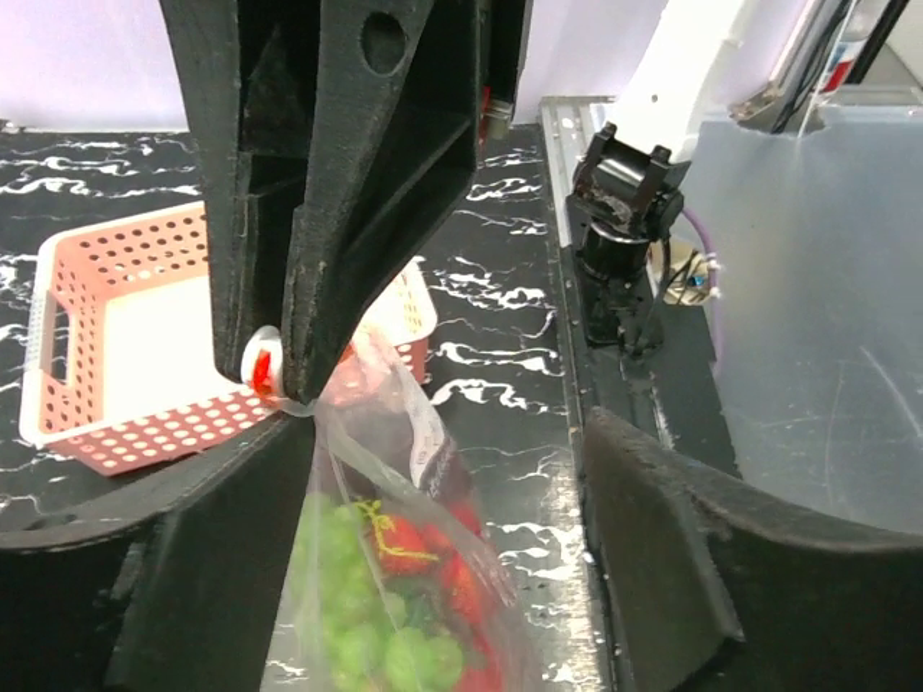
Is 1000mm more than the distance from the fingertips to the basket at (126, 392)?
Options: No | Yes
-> Yes
